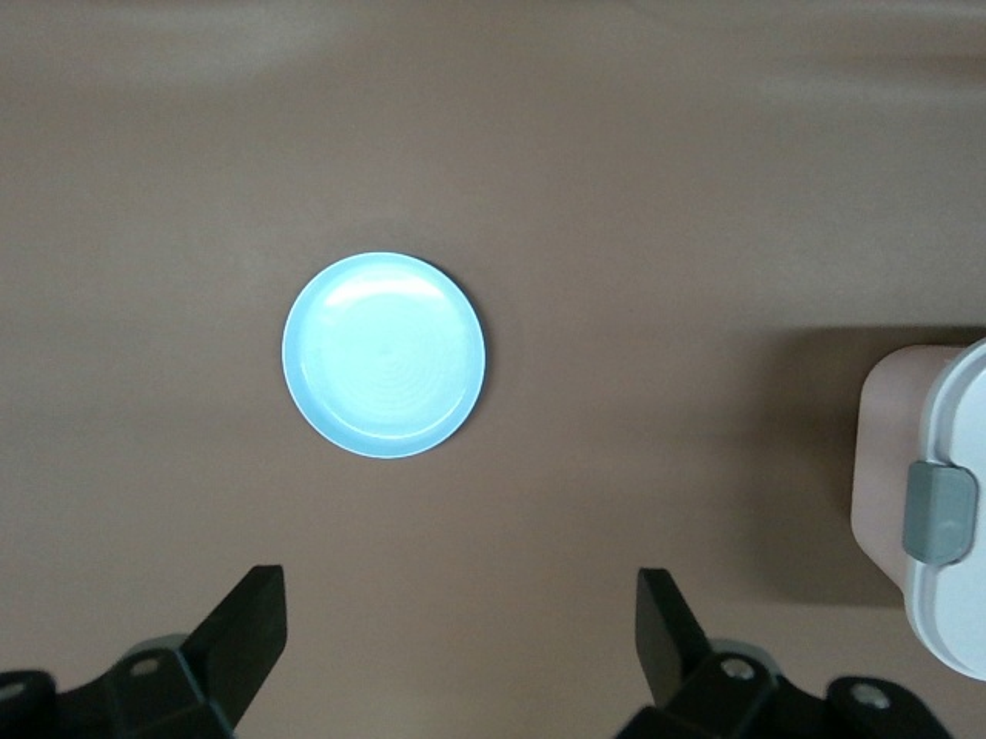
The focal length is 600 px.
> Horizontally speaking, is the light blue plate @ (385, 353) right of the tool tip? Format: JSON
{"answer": false}
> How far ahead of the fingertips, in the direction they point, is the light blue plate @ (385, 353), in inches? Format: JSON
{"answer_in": 15.2}
